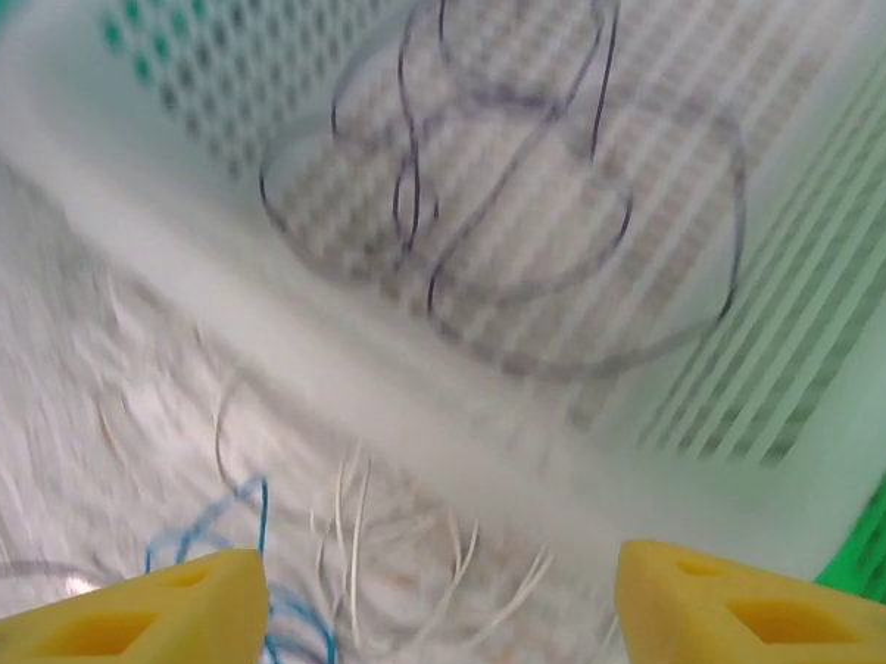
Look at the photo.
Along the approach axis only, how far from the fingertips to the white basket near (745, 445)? 0.059 m.
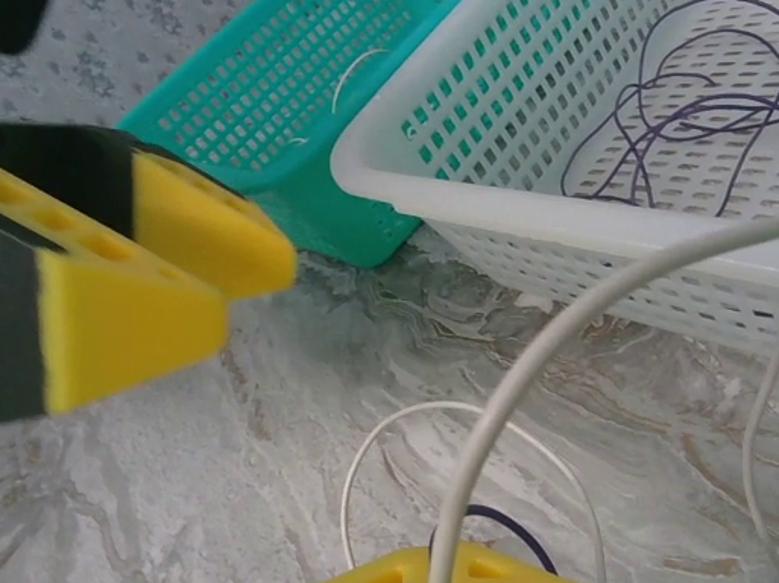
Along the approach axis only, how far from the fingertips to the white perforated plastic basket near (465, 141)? 0.241 m.
